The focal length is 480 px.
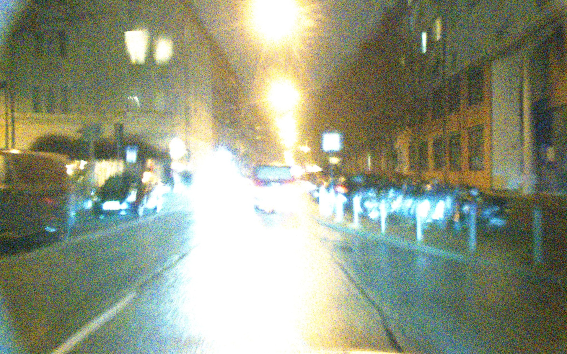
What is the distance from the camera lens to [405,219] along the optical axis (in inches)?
579

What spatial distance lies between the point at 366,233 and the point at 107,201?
29.6 ft

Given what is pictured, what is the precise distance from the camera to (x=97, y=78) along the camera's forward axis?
109 ft

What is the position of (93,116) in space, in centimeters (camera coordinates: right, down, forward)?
(-1359, -386, 3328)

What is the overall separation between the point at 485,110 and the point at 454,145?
6.30 m

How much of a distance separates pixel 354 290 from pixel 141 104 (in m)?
29.1

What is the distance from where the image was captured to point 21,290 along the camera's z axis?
248 inches

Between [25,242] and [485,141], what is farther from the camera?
[485,141]

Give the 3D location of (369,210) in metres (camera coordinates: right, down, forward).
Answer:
(2.53, 1.08, 14.79)

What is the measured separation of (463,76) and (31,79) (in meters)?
29.1

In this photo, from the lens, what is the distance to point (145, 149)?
31046mm

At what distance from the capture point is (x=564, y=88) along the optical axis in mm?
19125

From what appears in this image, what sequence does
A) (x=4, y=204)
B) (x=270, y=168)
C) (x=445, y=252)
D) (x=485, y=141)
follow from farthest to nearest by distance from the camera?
(x=485, y=141) > (x=270, y=168) > (x=445, y=252) > (x=4, y=204)

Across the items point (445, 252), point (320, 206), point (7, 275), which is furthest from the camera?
point (320, 206)

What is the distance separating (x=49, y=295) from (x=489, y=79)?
84.0ft

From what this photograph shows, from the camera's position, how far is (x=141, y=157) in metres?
31.1

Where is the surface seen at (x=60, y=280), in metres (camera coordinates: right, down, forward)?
(-3.27, 1.45, 6.84)

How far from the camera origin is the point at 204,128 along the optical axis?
50178 millimetres

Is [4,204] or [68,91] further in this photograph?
[68,91]

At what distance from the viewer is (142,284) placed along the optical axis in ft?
21.9

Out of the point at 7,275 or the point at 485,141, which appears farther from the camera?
the point at 485,141

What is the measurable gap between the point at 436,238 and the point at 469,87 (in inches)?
848

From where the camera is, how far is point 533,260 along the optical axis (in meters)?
7.99
